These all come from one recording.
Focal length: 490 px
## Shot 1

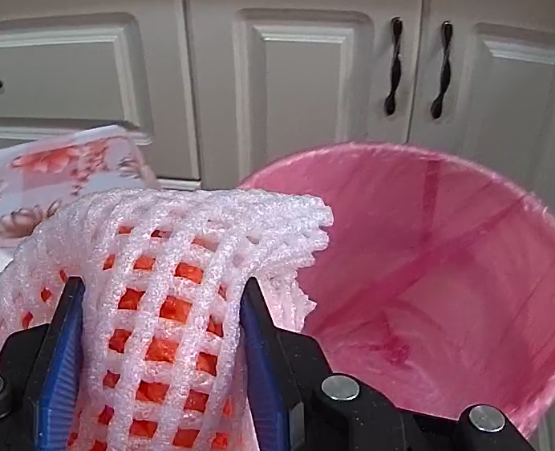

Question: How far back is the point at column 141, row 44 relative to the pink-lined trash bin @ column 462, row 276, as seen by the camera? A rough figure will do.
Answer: Looks like 22 centimetres.

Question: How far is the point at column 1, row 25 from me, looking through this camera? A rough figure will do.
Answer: Depth: 59 centimetres.

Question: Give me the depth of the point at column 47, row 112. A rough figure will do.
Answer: Around 69 centimetres.

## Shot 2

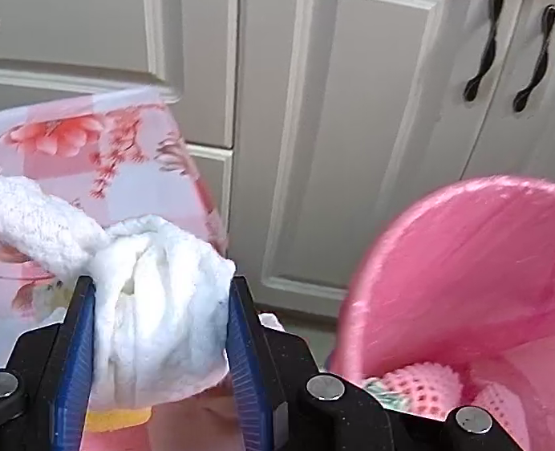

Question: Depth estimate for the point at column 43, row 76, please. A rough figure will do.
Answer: Approximately 57 centimetres.

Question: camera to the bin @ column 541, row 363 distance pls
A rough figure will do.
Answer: Roughly 32 centimetres from the viewpoint.

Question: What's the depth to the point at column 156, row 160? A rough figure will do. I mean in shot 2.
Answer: 34 centimetres, roughly.

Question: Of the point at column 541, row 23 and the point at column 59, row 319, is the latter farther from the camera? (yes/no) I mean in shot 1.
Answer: no

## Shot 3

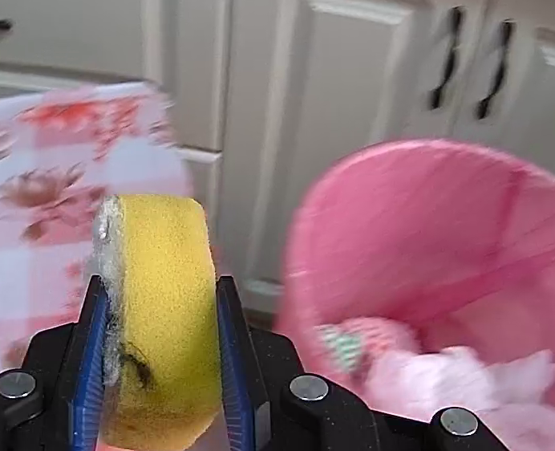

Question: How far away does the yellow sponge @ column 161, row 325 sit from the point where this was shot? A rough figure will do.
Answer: 11 centimetres or so.

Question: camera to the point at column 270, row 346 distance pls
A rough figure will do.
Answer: It's roughly 10 centimetres from the lens.

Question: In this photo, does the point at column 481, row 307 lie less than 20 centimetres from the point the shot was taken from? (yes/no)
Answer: no

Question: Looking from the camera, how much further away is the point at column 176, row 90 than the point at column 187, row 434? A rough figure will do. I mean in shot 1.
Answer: Around 55 centimetres, I think.

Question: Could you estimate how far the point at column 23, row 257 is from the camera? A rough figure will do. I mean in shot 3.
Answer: Roughly 28 centimetres from the viewpoint.

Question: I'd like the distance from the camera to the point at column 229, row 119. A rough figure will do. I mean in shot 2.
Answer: Roughly 59 centimetres.

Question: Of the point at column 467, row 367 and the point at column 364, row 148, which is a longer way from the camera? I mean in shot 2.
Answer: That's the point at column 364, row 148.

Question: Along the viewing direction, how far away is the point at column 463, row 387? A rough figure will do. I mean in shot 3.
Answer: Depth: 29 centimetres.

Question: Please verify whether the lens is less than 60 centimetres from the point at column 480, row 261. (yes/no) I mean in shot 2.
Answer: yes

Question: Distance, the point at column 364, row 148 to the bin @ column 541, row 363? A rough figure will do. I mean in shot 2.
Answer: Around 35 centimetres, point to point.

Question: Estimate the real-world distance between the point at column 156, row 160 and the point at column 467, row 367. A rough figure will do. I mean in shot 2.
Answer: It comes to 29 centimetres.

